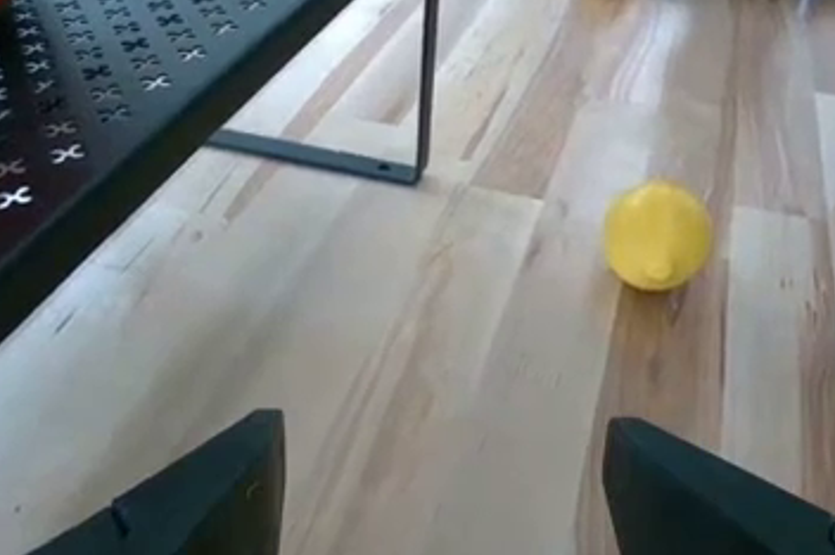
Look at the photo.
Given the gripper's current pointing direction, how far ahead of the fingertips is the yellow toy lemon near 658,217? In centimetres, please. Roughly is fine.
Measured along the approach axis, the fingertips are short of the yellow toy lemon near 658,217 by 21 centimetres.

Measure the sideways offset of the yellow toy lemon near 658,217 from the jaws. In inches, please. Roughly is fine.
The TCP must translate sideways to align with the yellow toy lemon near 658,217, by 4 inches right.

